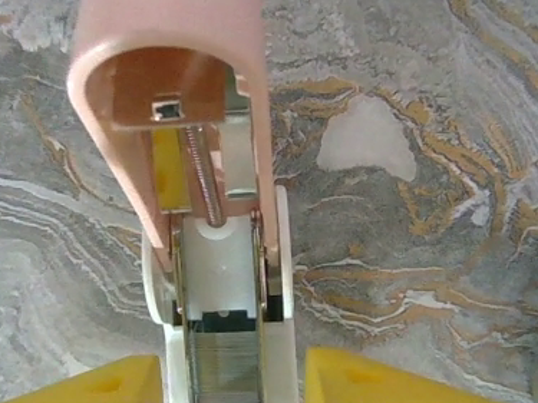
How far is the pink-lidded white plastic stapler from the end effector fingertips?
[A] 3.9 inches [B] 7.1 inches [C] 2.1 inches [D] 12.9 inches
C
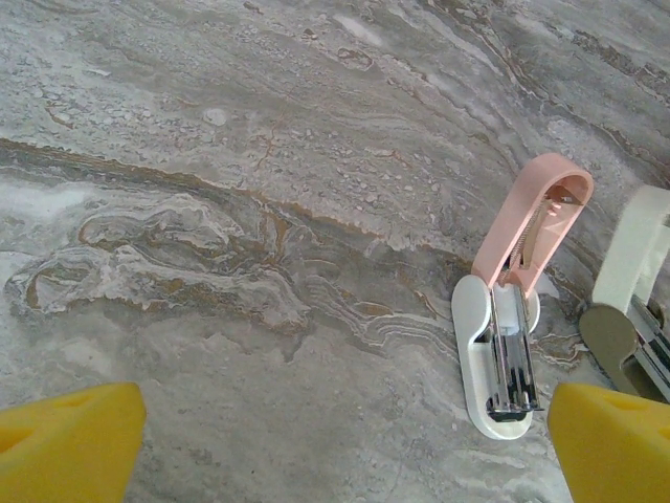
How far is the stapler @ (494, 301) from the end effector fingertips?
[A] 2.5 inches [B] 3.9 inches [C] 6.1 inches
B
